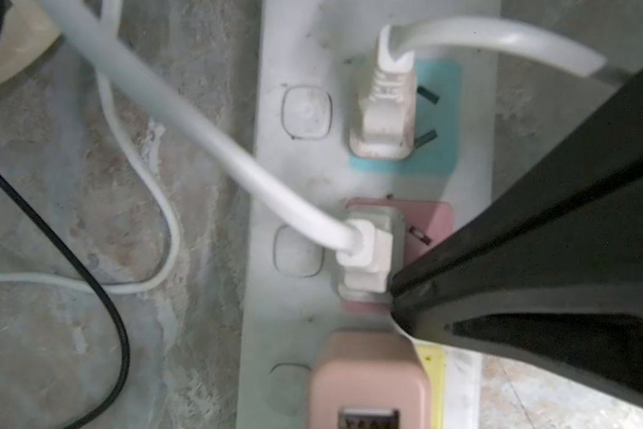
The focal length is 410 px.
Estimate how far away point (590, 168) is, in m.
0.07
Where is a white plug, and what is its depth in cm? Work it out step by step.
Position in the image: (384, 123)
Edge pixels: (359, 90), (416, 95)
Span in the image = sqrt((416 - 359)**2 + (95 - 90)**2) = 57 px
Physical span ~ 1.6 cm
Distance = focal length * physical span / span in the image = 410 * 1.6 / 57 = 11.5 cm
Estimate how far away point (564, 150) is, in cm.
8.1
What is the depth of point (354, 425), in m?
0.08
